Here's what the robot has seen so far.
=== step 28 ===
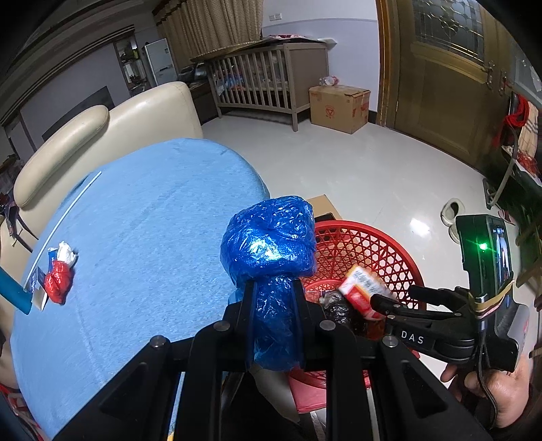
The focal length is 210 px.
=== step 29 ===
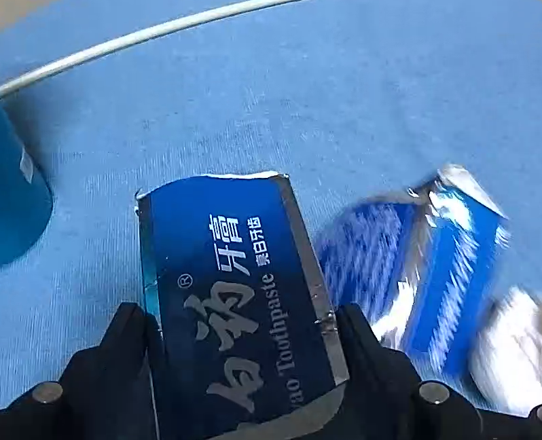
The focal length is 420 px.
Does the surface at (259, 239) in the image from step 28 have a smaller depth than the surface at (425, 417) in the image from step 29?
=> nope
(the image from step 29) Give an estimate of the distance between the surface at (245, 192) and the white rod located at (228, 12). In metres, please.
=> around 0.223m
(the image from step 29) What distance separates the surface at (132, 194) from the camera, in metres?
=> around 0.195m
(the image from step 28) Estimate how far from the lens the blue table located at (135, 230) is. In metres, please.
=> around 0.302m
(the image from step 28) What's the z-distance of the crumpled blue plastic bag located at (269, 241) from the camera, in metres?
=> around 0.112m
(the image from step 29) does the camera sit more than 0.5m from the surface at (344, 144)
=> nope
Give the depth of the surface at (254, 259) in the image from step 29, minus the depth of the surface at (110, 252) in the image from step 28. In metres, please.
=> -0.156m
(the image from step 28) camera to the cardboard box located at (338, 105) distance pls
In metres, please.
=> around 1.489m
